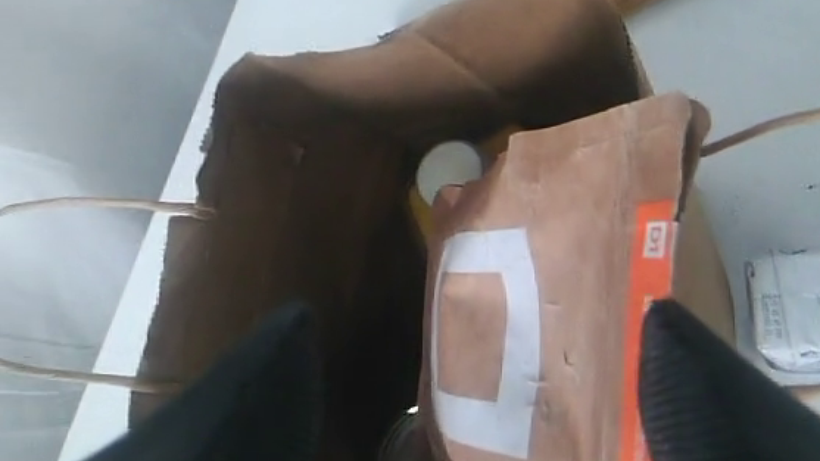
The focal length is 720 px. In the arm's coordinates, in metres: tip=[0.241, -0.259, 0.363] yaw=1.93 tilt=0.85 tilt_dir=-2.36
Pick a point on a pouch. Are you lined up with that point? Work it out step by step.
Pouch: at (567, 386)
Where the gripper would land if lowered vertically: (606, 393)
Error right in the picture ≈ -0.015 m
Error up in the picture ≈ 0.003 m
Picture right, in the arm's axes = (cos(yaw), sin(yaw)) = (cos(1.93), sin(1.93)) = (-0.352, 0.936)
Picture up, in the arm's axes = (-sin(yaw), cos(yaw)) = (-0.936, -0.352)
Move = error right · picture right + error up · picture up = -0.015 · (-0.352, 0.936) + 0.003 · (-0.936, -0.352) = (0.002, -0.015) m
Goal = tip + move = (0.241, -0.259) + (0.002, -0.015) = (0.243, -0.274) m
Length of the move = √(0.002² + (-0.015)²) = 0.015 m
Lined up (within 0.02 m)? 0.015 < 0.02, so yes
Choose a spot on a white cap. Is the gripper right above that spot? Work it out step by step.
White cap: at (445, 168)
Where the gripper would land if lowered vertically: (606, 393)
Error right in the picture ≈ -0.104 m
Error up in the picture ≈ 0.120 m
Picture right, in the arm's axes = (cos(yaw), sin(yaw)) = (cos(1.93), sin(1.93)) = (-0.352, 0.936)
Picture up, in the arm's axes = (-sin(yaw), cos(yaw)) = (-0.936, -0.352)
Move = error right · picture right + error up · picture up = -0.104 · (-0.352, 0.936) + 0.120 · (-0.936, -0.352) = (-0.076, -0.140) m
Goal = tip + move = (0.241, -0.259) + (-0.076, -0.140) = (0.165, -0.399) m
Length of the move = √((-0.076)² + (-0.140)²) = 0.159 m
Lined up (within 0.02 m)? 0.159 ≥ 0.02, so no
